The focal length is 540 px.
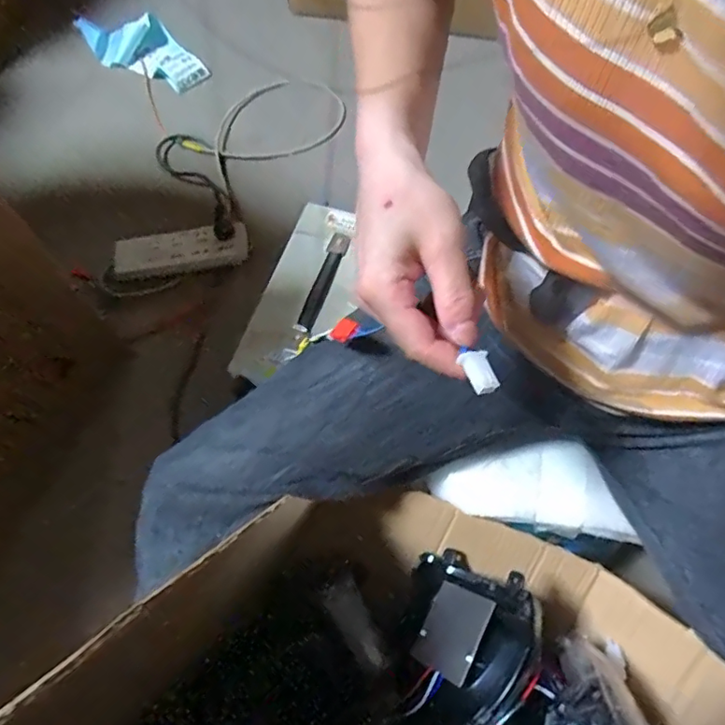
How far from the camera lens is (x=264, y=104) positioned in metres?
1.159

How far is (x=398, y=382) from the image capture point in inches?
17.35

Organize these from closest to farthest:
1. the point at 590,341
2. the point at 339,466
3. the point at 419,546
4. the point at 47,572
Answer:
the point at 590,341 < the point at 339,466 < the point at 419,546 < the point at 47,572

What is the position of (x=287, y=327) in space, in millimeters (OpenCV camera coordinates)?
(-102, -47, 734)

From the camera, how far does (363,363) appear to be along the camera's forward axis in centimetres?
44.4

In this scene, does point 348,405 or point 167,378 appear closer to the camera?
point 348,405

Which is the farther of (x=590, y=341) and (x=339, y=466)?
(x=339, y=466)

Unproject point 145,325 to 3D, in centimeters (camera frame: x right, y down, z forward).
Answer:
(-35.6, -6.0, 88.9)

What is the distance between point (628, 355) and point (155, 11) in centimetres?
134.8

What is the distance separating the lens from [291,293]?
0.757 meters

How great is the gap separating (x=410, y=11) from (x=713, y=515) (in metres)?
0.399

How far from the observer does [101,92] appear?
1.347m

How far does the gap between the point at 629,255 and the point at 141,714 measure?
1.526 ft

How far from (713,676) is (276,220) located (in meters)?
0.952

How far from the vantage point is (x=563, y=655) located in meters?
0.454

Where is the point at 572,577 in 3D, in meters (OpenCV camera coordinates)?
(0.204, 0.210, 0.512)

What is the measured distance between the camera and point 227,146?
1.095 meters

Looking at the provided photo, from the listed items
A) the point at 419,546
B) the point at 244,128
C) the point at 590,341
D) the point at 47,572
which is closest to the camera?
the point at 590,341

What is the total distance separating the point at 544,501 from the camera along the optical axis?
49.8 centimetres

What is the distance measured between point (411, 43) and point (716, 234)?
0.614 feet

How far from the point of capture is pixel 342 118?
114.2cm

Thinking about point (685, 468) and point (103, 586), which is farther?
point (103, 586)

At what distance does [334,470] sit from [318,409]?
50mm
